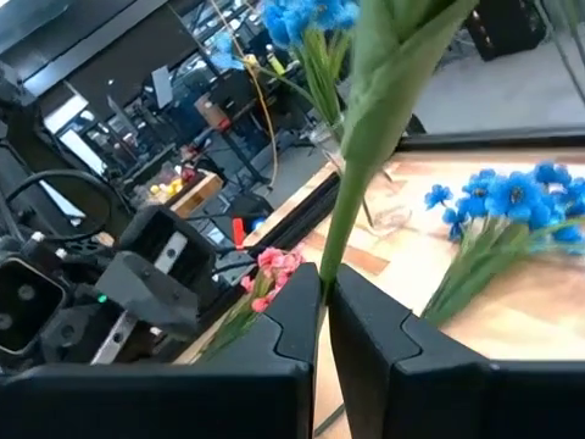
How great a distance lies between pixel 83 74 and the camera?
4.310 metres

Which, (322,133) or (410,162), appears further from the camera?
(410,162)

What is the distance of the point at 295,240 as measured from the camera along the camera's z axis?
1.976 feet

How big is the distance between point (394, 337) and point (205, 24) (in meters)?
5.029

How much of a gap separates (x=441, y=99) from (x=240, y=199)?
5.943ft

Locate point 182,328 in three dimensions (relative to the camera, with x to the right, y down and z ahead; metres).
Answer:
(-0.053, 0.052, 0.190)

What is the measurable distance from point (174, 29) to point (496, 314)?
4903 millimetres

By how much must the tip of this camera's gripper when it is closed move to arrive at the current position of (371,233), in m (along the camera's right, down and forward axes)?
(0.088, 0.000, 0.386)

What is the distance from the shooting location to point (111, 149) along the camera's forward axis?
429.3cm

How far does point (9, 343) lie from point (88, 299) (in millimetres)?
44

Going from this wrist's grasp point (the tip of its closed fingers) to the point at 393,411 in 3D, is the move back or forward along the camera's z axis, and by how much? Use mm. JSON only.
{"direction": "back", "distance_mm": 51}

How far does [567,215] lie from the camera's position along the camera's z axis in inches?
12.29

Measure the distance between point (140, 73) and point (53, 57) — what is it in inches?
35.24

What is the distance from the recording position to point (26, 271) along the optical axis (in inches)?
8.66

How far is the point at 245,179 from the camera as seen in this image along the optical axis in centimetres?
444.5

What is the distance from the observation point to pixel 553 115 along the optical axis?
1.960 metres

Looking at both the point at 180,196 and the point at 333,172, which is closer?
the point at 333,172

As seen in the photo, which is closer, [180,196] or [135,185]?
[180,196]

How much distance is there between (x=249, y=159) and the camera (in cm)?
442.3

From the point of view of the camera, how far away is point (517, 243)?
0.999ft

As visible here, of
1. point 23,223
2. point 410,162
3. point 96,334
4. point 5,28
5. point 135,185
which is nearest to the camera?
point 96,334

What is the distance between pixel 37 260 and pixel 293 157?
4155mm

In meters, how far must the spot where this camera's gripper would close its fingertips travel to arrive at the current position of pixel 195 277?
0.188

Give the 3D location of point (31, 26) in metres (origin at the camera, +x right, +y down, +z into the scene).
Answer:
(-2.591, -1.915, 3.856)

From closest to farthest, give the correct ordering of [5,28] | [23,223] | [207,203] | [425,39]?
[425,39] < [23,223] < [207,203] < [5,28]

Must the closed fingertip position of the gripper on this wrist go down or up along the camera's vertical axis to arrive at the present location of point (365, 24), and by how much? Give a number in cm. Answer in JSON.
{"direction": "up", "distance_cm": 5.2}

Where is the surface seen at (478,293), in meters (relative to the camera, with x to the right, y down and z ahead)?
(0.150, 0.059, 0.317)
